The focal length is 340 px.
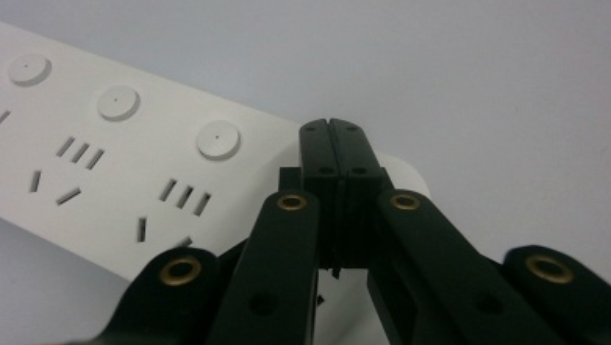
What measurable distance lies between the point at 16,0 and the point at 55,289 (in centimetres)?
17.7

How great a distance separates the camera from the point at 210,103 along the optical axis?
12.4 centimetres

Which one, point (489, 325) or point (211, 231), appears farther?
point (211, 231)

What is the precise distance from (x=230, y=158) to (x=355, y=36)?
107 mm

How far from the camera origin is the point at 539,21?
0.594 ft

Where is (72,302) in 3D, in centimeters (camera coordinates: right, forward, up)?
(-8.6, 12.5, -4.8)

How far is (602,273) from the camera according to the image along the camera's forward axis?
0.124 metres

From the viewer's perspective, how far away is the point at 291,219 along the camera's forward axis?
0.231 ft

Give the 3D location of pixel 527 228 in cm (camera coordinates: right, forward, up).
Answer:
(8.7, 13.2, -2.2)

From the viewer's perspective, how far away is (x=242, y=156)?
0.373ft

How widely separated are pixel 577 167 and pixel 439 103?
63mm

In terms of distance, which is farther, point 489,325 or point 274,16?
point 274,16

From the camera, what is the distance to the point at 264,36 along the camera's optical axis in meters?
0.179

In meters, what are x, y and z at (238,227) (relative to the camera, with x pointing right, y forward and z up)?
(-0.020, 0.103, -0.017)

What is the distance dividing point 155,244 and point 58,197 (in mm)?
38

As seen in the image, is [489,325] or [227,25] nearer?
[489,325]

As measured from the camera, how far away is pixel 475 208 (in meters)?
0.136

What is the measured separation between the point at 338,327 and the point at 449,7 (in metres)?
0.181

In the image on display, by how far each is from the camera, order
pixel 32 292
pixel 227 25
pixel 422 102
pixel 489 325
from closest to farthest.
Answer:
1. pixel 489 325
2. pixel 32 292
3. pixel 422 102
4. pixel 227 25

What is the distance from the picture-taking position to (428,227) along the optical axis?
6.9cm

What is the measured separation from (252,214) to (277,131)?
3.1 centimetres

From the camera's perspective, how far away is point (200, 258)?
64 millimetres

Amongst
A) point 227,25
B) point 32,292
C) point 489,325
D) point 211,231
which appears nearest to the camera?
point 489,325
